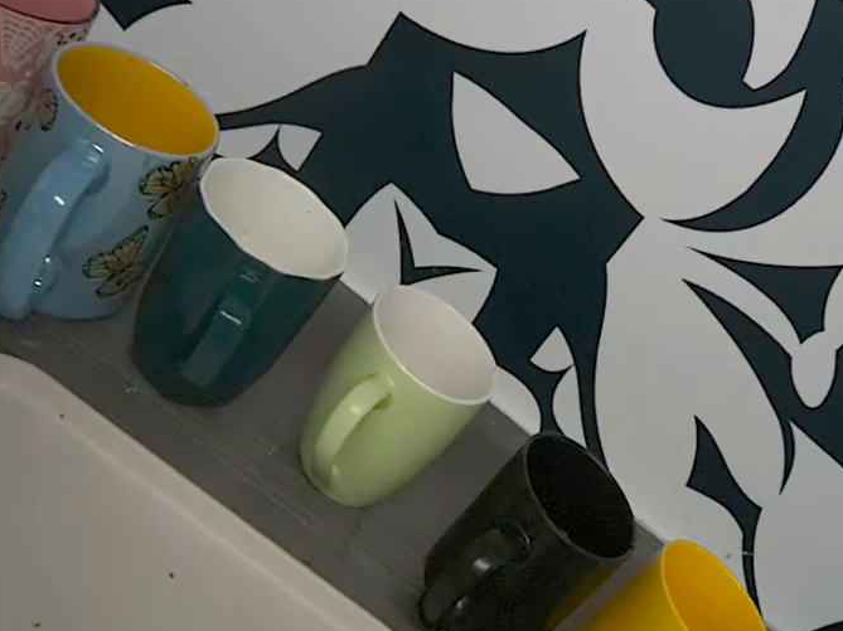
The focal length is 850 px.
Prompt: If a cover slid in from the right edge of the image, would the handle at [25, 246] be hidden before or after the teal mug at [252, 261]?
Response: after

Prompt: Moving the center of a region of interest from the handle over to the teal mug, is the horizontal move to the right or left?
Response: right

